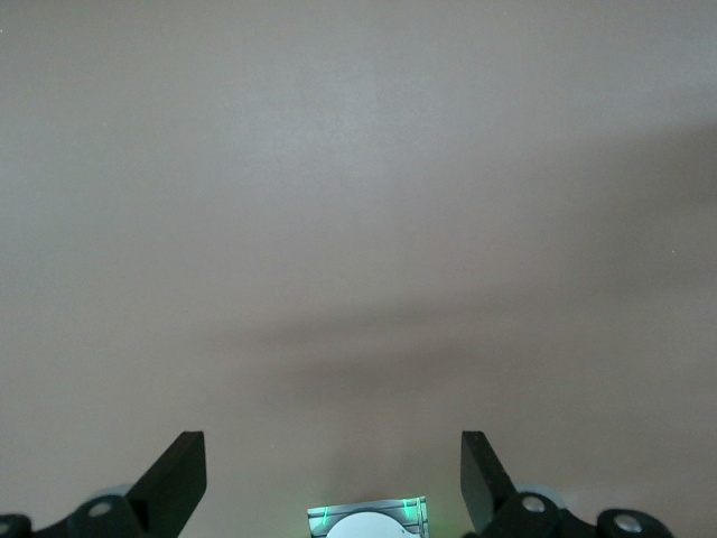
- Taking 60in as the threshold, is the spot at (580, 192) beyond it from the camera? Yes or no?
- no
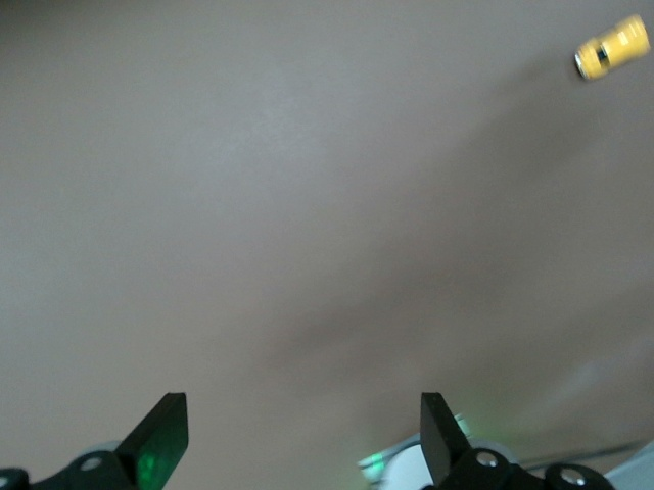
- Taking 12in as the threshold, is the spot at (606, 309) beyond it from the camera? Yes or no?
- yes
